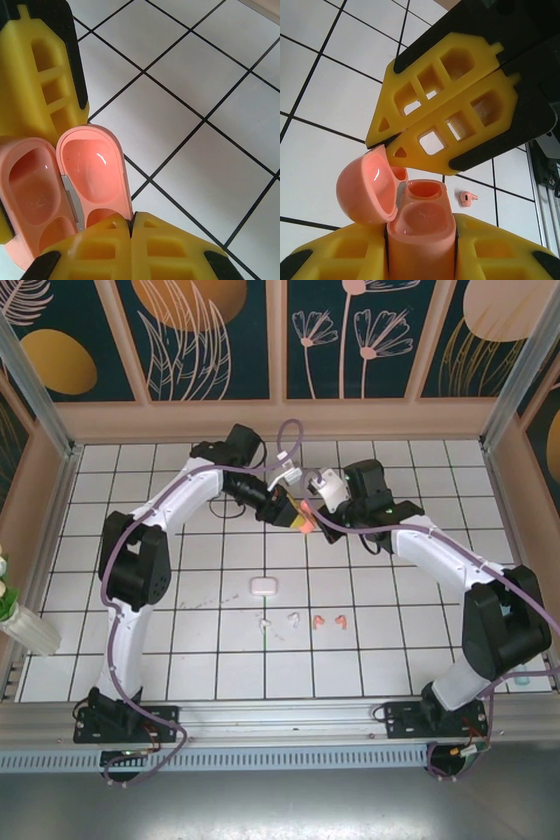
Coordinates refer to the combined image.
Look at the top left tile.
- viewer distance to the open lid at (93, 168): 8.3 centimeters
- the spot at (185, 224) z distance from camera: 23.7 centimeters
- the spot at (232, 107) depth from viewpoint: 29.1 centimeters
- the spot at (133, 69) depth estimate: 30.2 centimeters
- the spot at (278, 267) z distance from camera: 22.9 centimeters
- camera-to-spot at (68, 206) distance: 8.8 centimeters
